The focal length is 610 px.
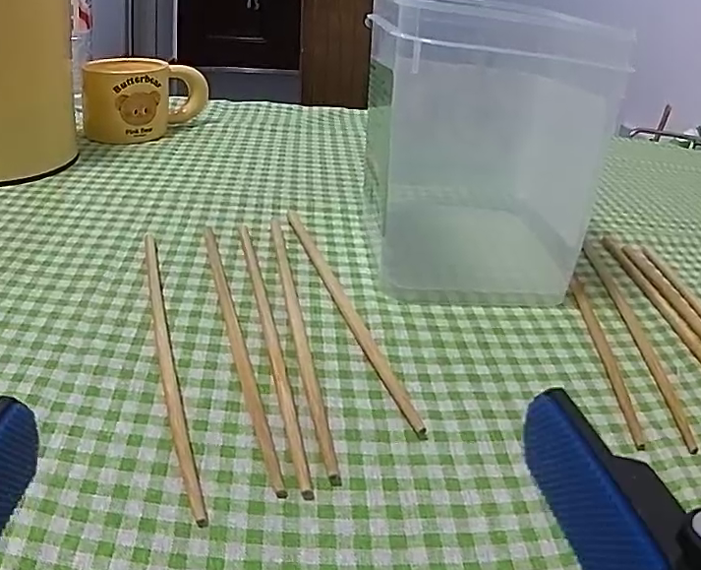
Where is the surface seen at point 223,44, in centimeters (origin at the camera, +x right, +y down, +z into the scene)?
(-101.3, -195.5, 459.4)

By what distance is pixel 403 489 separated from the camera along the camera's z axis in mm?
243

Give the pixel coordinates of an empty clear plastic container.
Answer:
(492, 146)

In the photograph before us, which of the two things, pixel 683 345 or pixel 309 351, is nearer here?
pixel 309 351

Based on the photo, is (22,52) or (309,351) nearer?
(309,351)

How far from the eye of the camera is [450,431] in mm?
276

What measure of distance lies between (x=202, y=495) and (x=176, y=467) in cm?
2.0

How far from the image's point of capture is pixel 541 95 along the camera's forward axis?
0.308 meters

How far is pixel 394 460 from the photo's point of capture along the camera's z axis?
258mm

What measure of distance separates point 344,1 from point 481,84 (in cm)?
115.4

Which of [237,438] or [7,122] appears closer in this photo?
[237,438]

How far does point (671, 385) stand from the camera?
31.8 cm

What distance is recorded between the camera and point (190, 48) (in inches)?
180.11

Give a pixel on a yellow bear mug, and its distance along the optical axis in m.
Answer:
(139, 97), 0.570 m

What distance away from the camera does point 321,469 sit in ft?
0.816

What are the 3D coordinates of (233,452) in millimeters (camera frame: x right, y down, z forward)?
(-49, 72, 250)

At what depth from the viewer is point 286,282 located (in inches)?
14.76

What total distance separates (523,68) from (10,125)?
41.1 cm

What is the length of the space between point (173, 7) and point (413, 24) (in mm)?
4719
